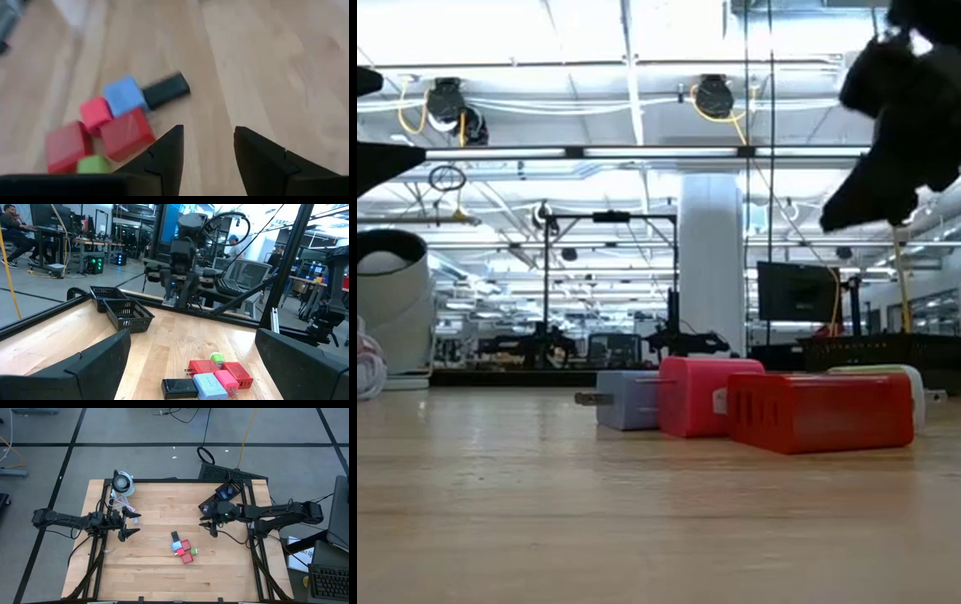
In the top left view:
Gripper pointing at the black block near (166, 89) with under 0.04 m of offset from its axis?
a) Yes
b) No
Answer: b
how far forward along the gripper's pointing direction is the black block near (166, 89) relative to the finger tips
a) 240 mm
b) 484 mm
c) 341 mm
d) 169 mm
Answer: d
